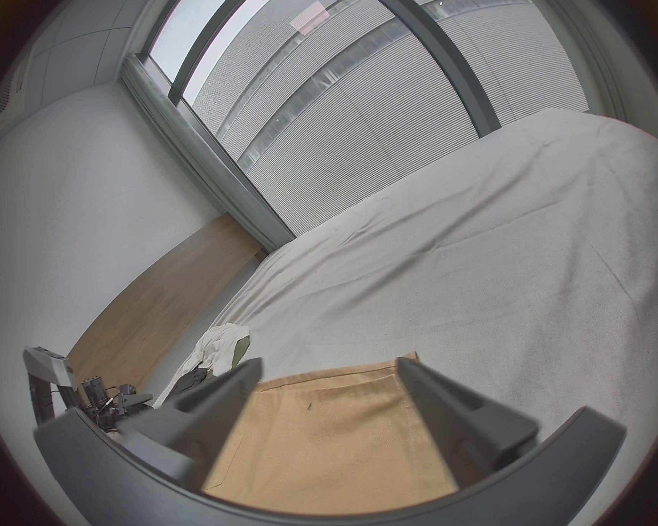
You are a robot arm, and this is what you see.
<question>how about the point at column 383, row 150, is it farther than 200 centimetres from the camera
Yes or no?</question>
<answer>No</answer>
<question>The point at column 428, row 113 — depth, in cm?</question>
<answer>About 69.1 centimetres</answer>
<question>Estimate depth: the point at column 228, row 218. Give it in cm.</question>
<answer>About 127.3 centimetres</answer>
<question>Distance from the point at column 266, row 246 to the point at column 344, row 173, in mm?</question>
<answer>About 793 millimetres</answer>
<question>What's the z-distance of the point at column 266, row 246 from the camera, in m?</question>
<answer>About 1.387 metres</answer>
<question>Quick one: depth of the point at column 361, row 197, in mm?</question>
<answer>About 1064 millimetres</answer>
